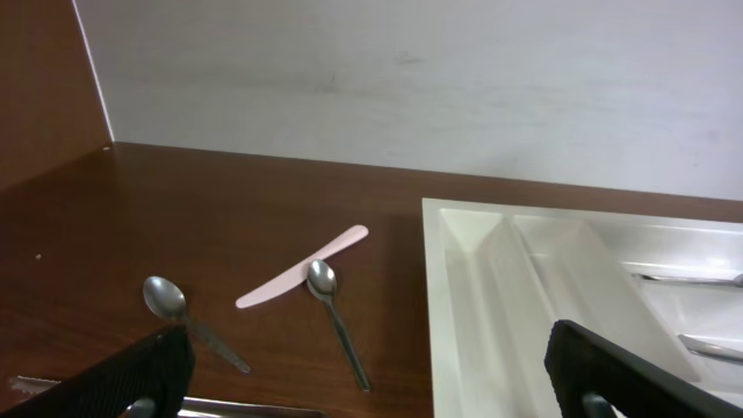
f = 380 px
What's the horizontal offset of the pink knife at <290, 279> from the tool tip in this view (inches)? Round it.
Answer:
Maybe 3 inches to the left.
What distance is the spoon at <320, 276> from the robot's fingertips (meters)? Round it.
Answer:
That's about 0.26 meters.
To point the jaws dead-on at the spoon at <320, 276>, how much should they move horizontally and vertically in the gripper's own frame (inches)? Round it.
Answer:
Shift 2 inches to the left and 5 inches down.
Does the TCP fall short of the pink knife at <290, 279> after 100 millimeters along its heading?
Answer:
yes
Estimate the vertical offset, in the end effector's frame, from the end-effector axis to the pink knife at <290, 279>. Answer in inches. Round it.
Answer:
The gripper should go 6 inches down.
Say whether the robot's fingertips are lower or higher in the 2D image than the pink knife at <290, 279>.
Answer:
The robot's fingertips are lower in the 2D image.
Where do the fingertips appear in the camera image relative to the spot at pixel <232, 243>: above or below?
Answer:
In the camera image, the fingertips are below the spot at pixel <232, 243>.
